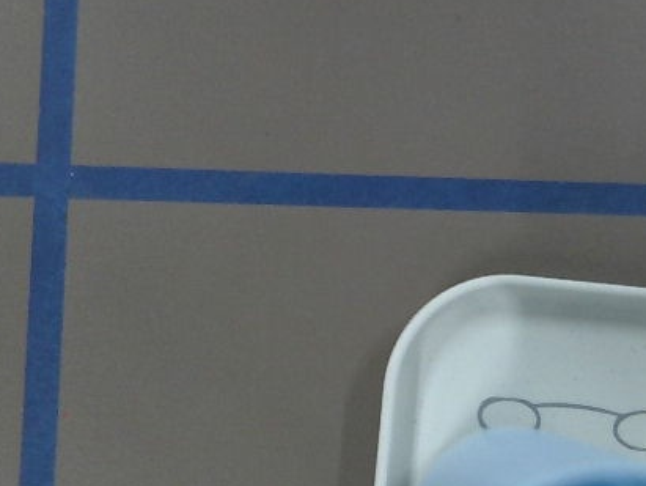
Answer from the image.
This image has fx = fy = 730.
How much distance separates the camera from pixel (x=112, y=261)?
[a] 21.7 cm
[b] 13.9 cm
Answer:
a
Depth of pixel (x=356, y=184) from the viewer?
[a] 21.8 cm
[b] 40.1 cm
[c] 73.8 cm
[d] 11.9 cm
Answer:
a
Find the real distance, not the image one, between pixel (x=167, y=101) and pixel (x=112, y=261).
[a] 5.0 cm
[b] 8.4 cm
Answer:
a
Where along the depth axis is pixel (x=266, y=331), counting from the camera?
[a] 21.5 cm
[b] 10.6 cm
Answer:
a
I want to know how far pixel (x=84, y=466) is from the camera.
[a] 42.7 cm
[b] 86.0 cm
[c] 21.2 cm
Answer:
c
